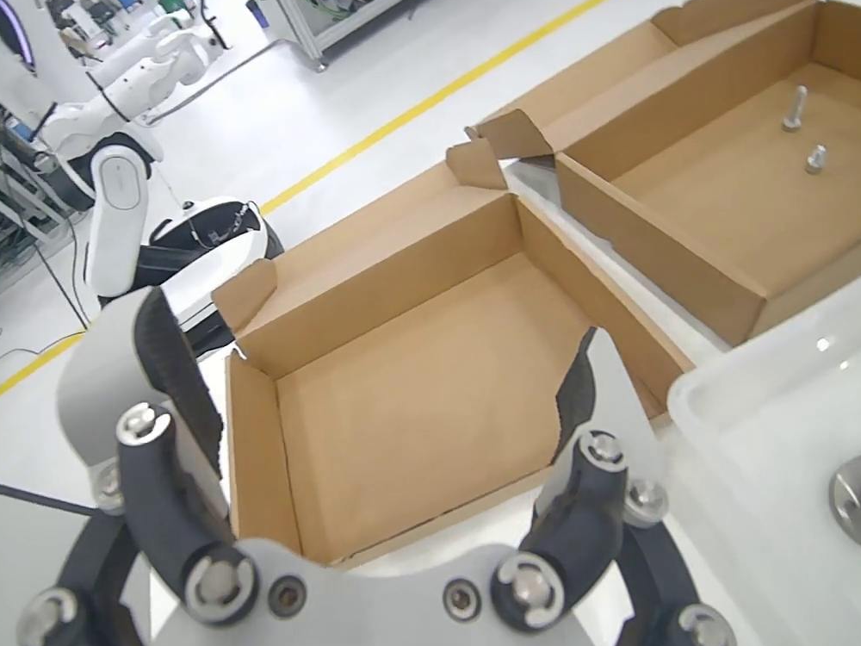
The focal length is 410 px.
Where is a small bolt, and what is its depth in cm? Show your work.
Location: (791, 123)
Edge pixels: (788, 131), (807, 89)
Size in pixels = √((807 − 788)² + (131 − 89)²) = 46 px
True size ≈ 3.8 cm
Distance from the camera = focal length × true size ÷ size in pixels = 410 × 3.8 ÷ 46 = 33.9 cm
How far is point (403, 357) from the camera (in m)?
0.401
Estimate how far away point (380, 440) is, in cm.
35.9
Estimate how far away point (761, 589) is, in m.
0.211
